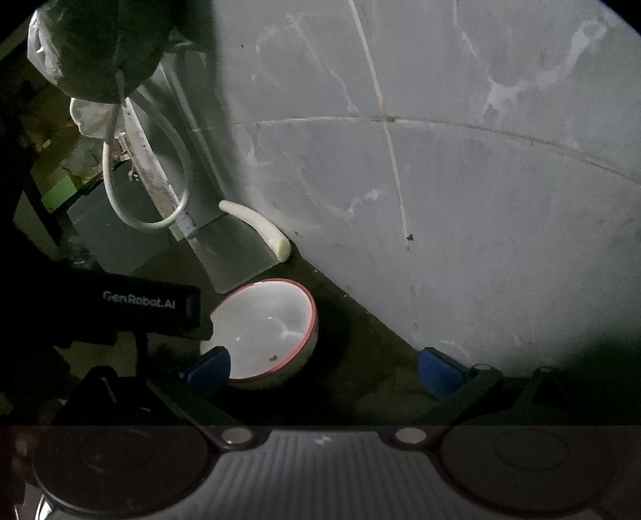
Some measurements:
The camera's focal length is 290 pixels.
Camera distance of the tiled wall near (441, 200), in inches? Approximately 4.1 in
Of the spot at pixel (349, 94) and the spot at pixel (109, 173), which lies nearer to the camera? The spot at pixel (349, 94)
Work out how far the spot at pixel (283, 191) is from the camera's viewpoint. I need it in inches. Approximately 9.8 in
